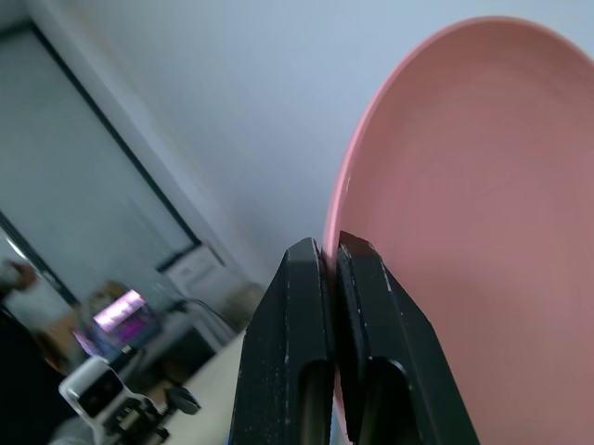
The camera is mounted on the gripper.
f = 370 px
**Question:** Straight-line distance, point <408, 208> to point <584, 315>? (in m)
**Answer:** Approximately 0.094 meters.

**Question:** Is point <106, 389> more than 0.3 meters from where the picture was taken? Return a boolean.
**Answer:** true

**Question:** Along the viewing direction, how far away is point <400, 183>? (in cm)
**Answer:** Approximately 12.0 centimeters.

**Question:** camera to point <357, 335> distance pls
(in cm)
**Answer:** Looks like 6.4 centimeters.

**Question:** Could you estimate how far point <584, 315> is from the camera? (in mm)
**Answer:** Point <584, 315> sits about 147 millimeters away.

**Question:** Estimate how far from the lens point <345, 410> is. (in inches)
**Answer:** Around 2.7 inches.

